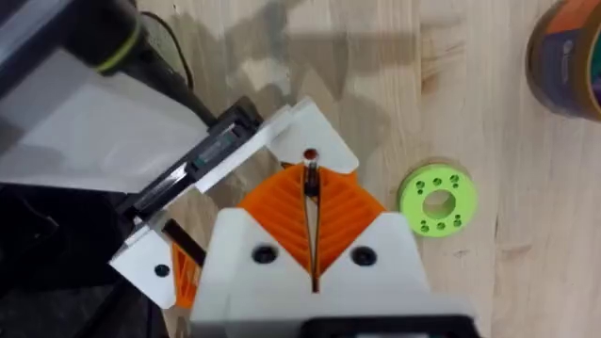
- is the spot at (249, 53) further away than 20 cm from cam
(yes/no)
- Yes
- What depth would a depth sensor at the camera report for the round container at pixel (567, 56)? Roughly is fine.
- 29 cm
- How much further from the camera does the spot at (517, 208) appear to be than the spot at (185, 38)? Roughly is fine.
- 6 cm
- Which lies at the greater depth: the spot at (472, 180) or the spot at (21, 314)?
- The spot at (21, 314)
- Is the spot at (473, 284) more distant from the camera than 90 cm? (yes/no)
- No
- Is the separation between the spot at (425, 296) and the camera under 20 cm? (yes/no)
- Yes
